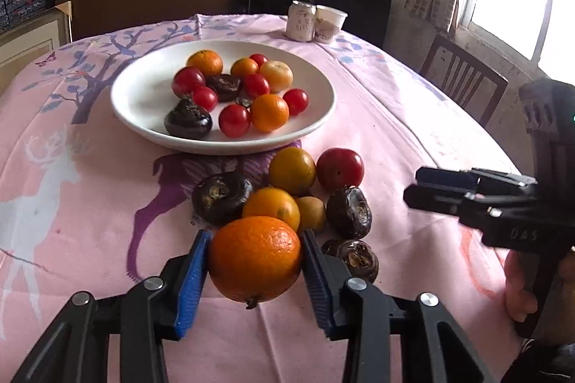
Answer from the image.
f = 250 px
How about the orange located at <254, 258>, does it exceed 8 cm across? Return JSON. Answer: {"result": false}
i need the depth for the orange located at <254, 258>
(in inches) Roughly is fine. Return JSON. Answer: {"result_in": 4}
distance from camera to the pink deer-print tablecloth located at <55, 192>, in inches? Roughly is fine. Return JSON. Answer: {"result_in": 7}
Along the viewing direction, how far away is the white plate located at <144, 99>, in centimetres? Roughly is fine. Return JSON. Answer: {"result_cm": 27}
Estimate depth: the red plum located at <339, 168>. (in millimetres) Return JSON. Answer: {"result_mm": 186}
